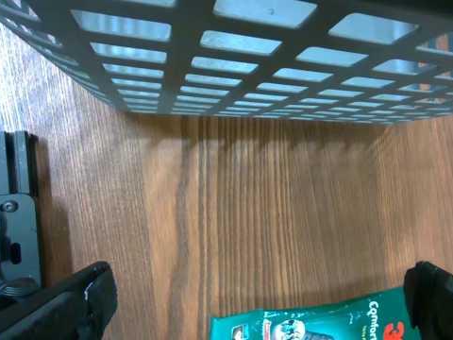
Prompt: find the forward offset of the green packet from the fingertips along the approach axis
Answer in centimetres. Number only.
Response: 16.6

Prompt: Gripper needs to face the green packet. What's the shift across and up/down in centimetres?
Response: right 12.0 / down 22.9

